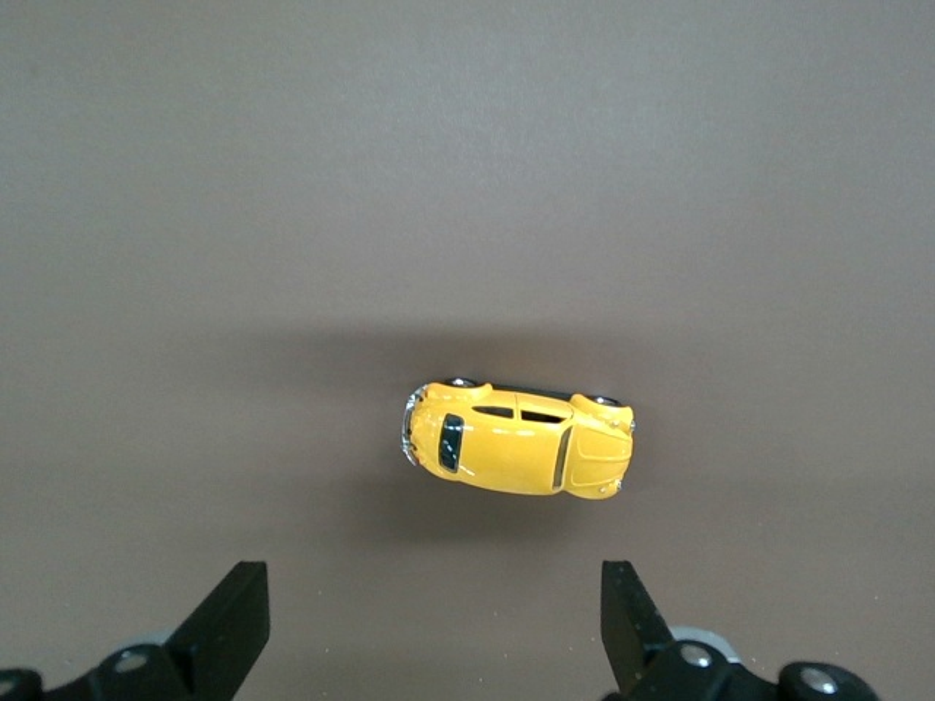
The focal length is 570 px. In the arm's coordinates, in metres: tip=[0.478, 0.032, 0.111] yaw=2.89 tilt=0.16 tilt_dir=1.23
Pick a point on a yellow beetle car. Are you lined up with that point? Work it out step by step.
Yellow beetle car: pixel (491, 437)
Where the gripper would land: (451, 448)
Offset right in the image ≈ 0.018 m
Offset up in the image ≈ 0.006 m
Image right, in the arm's axes = (cos(yaw), sin(yaw)) = (cos(2.89), sin(2.89)) = (-0.969, 0.249)
Image up, in the arm's axes = (-sin(yaw), cos(yaw)) = (-0.249, -0.969)
Move = offset right × image right + offset up × image up = 0.018 × (-0.969, 0.249) + 0.006 × (-0.249, -0.969) = (-0.019, -0.001) m
Goal = tip + move = (0.478, 0.032) + (-0.019, -0.001) = (0.459, 0.031) m
Length of the move = √((-0.019)² + (-0.001)²) = 0.019 m
Lined up (within 0.02 m)? 0.019 < 0.02, so yes
